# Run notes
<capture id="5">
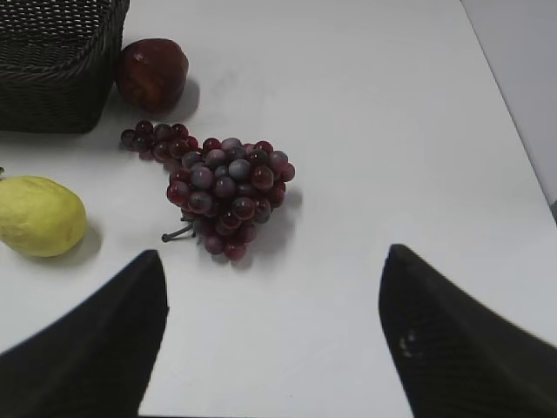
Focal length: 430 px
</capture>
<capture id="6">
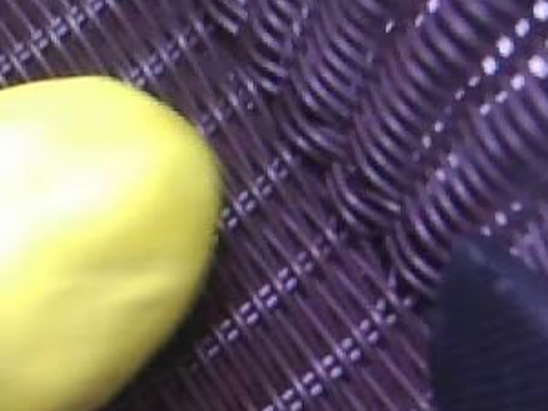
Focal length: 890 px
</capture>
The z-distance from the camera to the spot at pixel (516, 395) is 0.102 meters.
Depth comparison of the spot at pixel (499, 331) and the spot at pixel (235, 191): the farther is the spot at pixel (235, 191).
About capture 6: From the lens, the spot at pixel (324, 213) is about 0.220 meters away.
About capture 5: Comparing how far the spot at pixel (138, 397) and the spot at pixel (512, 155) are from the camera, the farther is the spot at pixel (512, 155).
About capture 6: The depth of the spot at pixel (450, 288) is 0.118 meters.
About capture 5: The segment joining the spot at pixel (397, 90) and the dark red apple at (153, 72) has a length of 0.273 meters.
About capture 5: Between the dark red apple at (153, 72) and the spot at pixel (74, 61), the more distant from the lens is the dark red apple at (153, 72).
